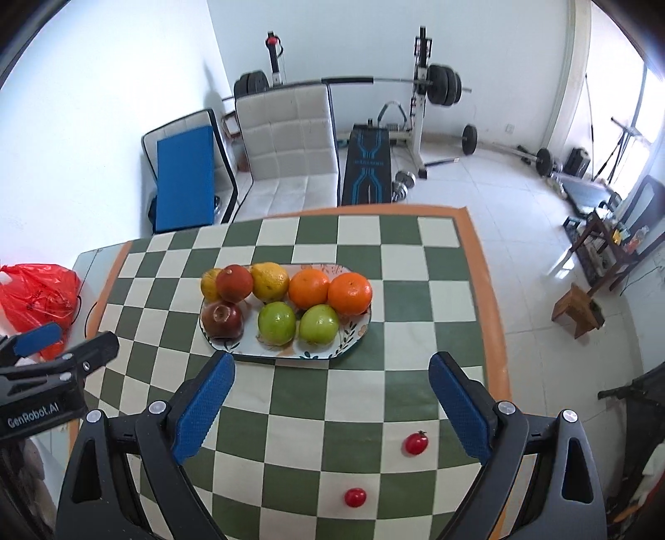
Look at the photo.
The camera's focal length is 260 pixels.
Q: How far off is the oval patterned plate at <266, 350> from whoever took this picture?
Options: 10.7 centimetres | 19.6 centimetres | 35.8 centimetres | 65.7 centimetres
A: 35.8 centimetres
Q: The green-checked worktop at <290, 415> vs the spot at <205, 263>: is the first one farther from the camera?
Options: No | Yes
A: No
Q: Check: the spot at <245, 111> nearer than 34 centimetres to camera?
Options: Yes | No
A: No
